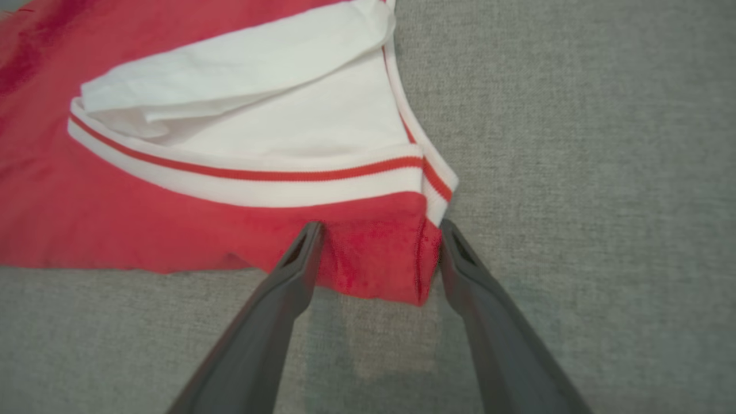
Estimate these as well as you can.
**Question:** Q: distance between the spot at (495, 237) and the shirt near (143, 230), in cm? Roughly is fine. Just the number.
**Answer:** 15

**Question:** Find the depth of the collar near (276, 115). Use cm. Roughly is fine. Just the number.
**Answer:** 12

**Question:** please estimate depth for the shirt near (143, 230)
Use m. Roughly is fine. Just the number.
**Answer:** 0.12

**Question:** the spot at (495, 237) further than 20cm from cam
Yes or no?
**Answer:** No.

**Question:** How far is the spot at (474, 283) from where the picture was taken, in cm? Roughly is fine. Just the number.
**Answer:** 8

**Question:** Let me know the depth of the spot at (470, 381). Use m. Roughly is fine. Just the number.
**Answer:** 0.09

